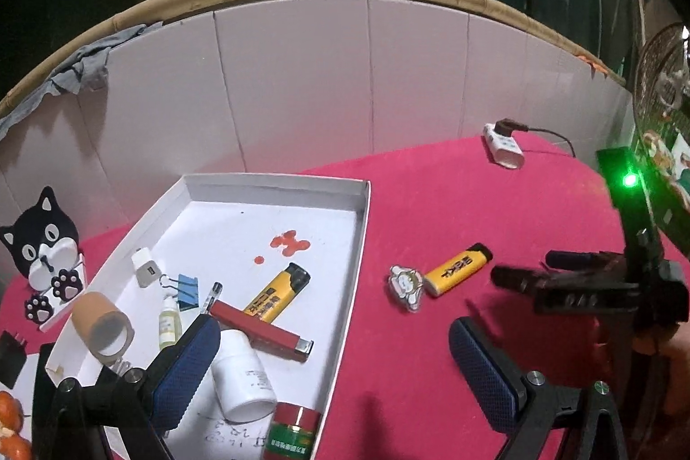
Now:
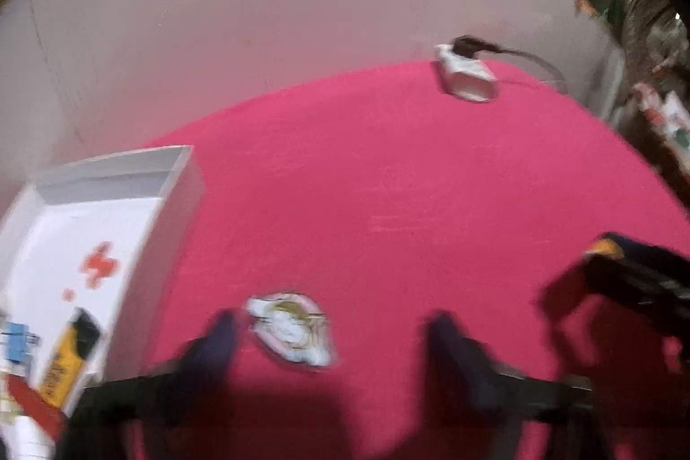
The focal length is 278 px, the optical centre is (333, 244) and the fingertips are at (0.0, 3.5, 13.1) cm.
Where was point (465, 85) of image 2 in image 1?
[504, 157]
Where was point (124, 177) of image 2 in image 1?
[297, 191]
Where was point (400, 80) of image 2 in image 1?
[452, 154]
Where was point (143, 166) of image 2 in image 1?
[318, 186]
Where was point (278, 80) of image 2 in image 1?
[379, 146]
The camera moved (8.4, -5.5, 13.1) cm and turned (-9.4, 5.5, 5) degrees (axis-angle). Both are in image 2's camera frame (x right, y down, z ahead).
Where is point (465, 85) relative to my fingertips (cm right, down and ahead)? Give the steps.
Match in image 1: (504, 157)
Lens distortion: too large to triangulate
Depth by eye ≈ 23.4 cm
Right of the camera ≈ 14.0 cm
Down from the camera ≈ -16.9 cm
Offset = (right, down, depth) - fingertips = (14.0, -16.9, 23.4) - (0.0, 3.5, 13.1) = (14.0, -20.4, 10.3) cm
Between the fingers? no
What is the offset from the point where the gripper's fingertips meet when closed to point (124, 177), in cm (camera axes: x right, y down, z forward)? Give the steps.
Match in image 1: (297, 191)
Lens distortion: too large to triangulate
Depth by eye ≈ 16.5 cm
Right of the camera ≈ -16.1 cm
Down from the camera ≈ -5.2 cm
Offset = (right, down, depth) - fingertips = (-16.1, -5.2, 16.5) - (0.0, 3.5, 13.1) = (-16.1, -8.7, 3.4) cm
Between the fingers? no
